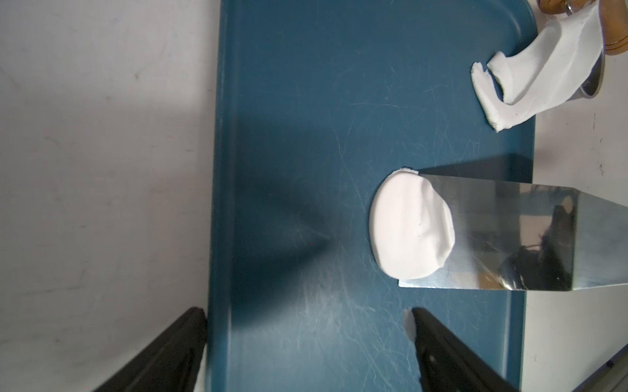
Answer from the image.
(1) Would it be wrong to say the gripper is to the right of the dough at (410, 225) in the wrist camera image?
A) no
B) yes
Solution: B
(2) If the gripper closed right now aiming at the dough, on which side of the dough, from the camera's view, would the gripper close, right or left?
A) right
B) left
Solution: B
